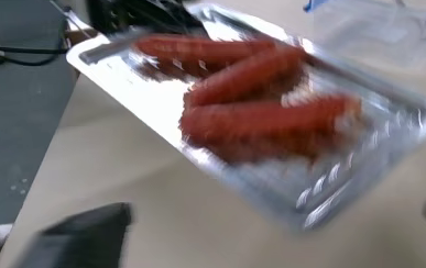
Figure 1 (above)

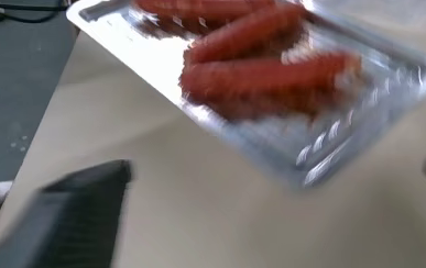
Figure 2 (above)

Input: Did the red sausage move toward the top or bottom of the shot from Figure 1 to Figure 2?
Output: Top
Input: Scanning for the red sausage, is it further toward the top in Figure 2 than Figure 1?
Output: Yes
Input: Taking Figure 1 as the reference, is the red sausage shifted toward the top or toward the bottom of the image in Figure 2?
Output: Toward the top
